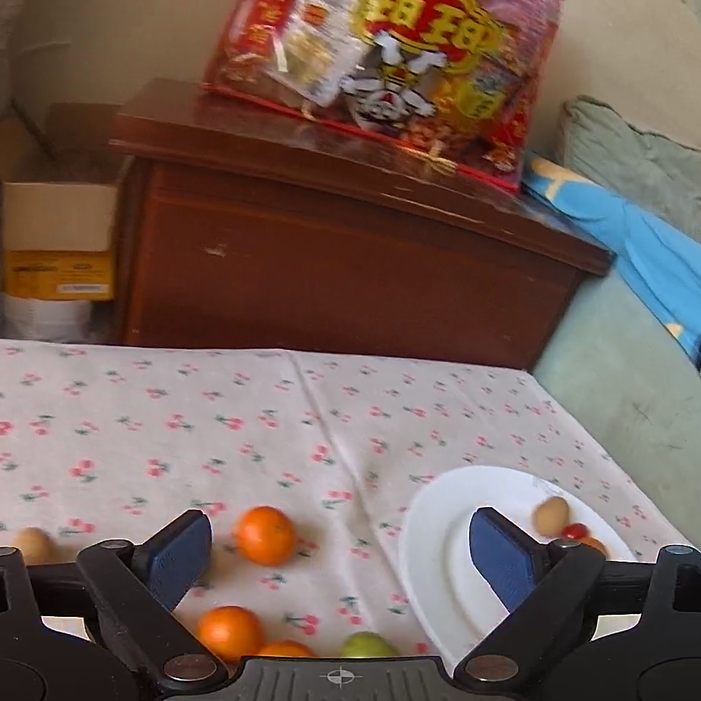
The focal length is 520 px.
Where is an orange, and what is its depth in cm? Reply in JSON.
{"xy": [266, 537], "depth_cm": 25.7}
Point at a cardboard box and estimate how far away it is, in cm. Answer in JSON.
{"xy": [59, 204], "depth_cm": 43.3}
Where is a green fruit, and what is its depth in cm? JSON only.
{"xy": [362, 643], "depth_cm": 22.6}
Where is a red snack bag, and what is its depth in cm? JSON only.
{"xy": [412, 33], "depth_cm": 41.9}
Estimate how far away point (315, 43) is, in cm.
44.8
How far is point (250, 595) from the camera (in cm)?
25.1
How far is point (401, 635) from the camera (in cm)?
25.8
